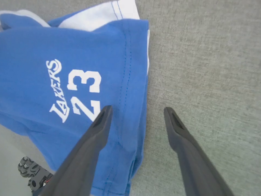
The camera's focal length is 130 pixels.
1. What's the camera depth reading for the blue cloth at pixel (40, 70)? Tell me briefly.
Somewhere near 5.4 inches.
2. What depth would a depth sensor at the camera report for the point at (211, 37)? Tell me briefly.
About 3.8 inches from the camera.
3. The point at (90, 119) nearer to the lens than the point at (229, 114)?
No
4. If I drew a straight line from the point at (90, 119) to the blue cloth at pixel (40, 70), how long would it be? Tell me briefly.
Best guess: 2.9 inches.
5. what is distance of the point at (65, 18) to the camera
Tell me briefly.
It's about 5.3 inches away.
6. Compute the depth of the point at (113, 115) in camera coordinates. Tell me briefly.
I'd say 4.7 inches.
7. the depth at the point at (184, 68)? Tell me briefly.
Approximately 4.1 inches.
